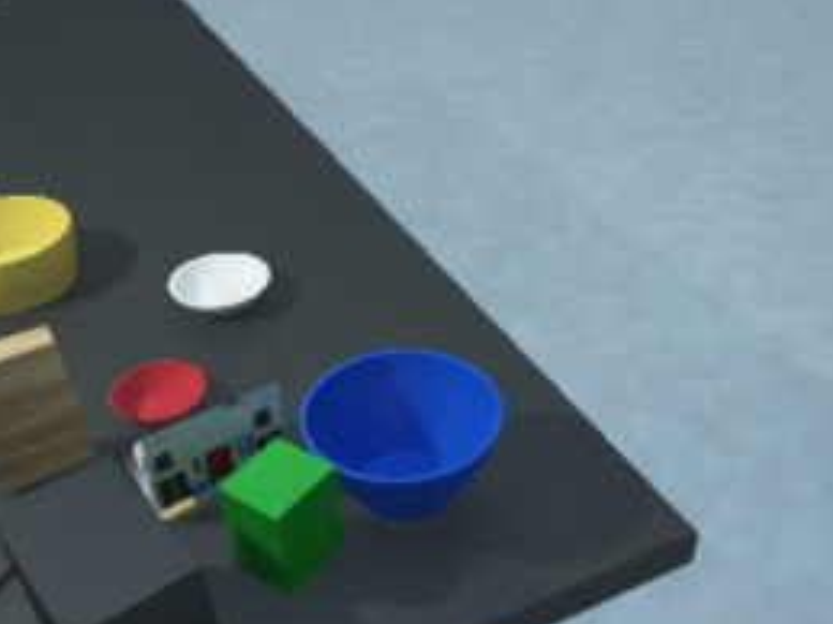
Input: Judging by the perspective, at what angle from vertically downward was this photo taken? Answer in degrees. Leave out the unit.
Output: 55
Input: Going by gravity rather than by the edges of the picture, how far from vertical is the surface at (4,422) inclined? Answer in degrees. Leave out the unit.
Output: 0
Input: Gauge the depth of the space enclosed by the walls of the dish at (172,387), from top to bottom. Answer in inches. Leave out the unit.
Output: 0.6
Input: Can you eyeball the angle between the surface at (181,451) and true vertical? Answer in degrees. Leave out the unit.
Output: 0
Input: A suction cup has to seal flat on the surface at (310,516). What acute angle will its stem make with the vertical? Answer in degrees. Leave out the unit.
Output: 89
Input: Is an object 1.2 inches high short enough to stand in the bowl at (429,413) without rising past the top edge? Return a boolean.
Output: true
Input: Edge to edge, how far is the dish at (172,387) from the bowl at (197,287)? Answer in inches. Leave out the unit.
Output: 2.6
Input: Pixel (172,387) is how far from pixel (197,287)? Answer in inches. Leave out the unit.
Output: 4.9
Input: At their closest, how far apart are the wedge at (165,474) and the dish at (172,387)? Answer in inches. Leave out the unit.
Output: 0.5
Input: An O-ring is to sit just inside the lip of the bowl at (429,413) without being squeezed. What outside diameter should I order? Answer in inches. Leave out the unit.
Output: 4.4
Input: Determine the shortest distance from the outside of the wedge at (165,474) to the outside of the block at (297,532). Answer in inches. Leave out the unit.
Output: 1.6
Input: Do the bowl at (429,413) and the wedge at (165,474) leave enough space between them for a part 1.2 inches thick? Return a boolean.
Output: false
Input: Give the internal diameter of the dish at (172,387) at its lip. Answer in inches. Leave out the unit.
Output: 2.4
